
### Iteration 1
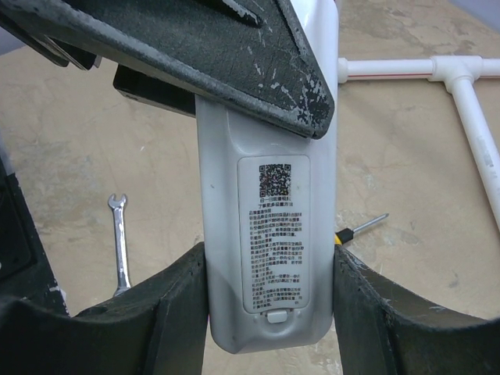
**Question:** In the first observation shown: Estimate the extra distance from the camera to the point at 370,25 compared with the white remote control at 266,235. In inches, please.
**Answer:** approximately 16.4 inches

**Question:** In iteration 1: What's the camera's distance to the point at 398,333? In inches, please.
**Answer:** approximately 2.6 inches


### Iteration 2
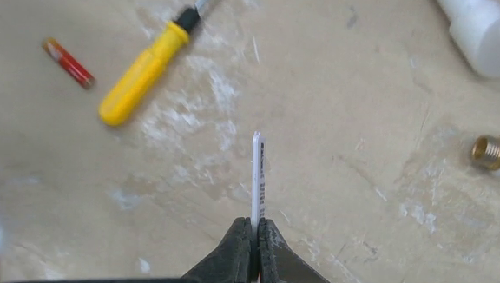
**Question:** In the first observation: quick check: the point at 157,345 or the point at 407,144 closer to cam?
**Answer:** the point at 157,345


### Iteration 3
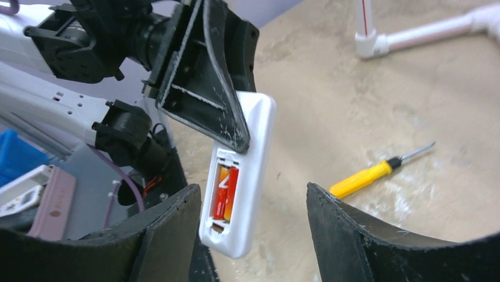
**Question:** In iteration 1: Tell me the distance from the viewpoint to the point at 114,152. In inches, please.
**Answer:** approximately 17.3 inches


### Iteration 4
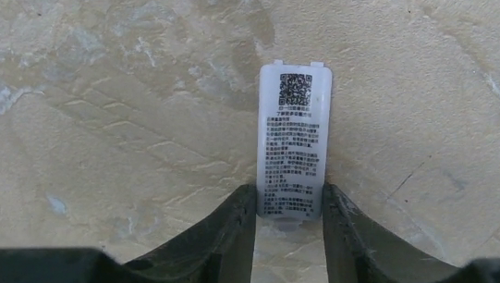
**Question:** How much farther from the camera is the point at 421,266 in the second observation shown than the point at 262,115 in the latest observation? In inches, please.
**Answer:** 4.3 inches

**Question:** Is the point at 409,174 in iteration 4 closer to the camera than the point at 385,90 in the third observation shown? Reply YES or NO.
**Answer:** YES


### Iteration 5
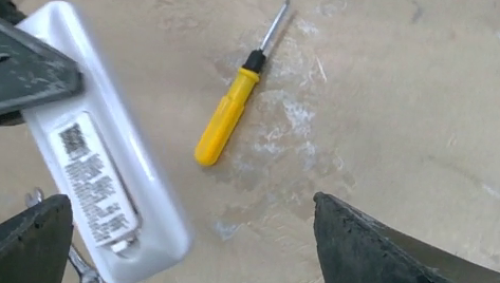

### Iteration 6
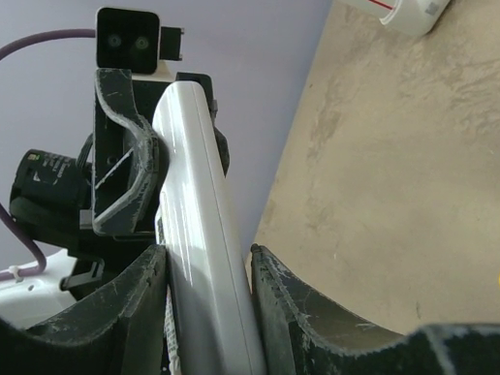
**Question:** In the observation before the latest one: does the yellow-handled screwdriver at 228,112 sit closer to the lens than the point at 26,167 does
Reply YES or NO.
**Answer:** YES

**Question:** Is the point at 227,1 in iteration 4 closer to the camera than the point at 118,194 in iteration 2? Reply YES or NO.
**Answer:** YES

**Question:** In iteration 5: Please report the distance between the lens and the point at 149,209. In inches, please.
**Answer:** approximately 7.6 inches

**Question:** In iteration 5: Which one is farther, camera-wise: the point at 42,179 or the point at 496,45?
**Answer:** the point at 42,179

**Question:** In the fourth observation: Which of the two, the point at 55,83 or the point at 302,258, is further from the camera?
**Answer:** the point at 302,258

